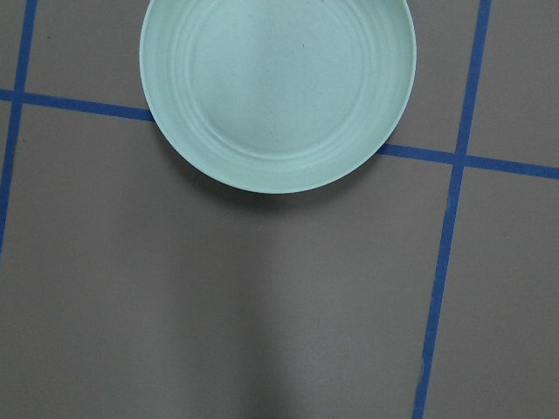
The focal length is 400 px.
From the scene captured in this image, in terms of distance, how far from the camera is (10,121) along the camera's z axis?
1.221 ft

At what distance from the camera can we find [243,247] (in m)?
0.371

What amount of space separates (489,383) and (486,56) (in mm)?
297

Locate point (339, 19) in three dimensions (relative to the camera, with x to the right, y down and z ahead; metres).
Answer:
(0.053, -0.167, 0.356)

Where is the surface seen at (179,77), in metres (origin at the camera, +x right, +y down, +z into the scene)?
(-0.088, -0.115, 0.354)

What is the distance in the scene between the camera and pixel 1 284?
0.377m

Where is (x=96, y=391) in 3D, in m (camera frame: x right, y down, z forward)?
(-0.172, 0.173, 0.378)

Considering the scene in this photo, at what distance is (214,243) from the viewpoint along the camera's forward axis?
37.1 centimetres

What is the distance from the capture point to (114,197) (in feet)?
1.221

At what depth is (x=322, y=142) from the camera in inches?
14.13

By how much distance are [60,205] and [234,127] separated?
0.583ft

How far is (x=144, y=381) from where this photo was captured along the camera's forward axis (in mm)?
377

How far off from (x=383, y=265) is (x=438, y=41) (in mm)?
207

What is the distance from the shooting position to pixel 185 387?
376mm

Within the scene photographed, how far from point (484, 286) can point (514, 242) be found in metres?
0.048

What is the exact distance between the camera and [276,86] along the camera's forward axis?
1.179ft

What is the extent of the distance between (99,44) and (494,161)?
0.374 meters

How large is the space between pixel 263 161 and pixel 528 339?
0.291m
